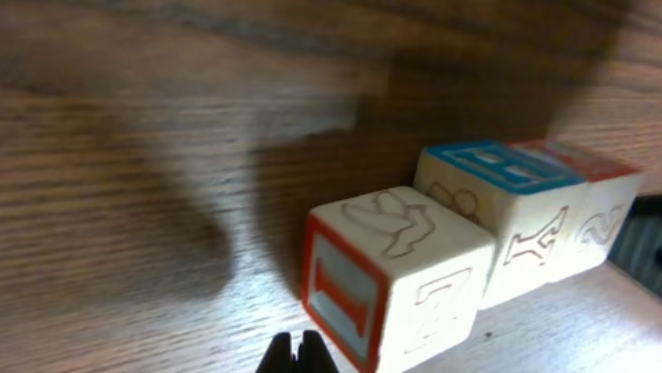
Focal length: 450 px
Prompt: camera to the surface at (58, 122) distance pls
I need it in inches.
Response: 2.7 inches.

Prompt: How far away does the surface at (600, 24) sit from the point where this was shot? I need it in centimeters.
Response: 14.4 centimeters.

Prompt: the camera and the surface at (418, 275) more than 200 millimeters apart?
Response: No.

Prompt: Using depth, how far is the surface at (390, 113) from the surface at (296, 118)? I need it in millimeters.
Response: 26 millimeters.

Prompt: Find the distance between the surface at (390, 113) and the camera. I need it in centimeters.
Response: 10.8 centimeters.

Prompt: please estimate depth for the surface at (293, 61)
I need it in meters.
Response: 0.088 meters.

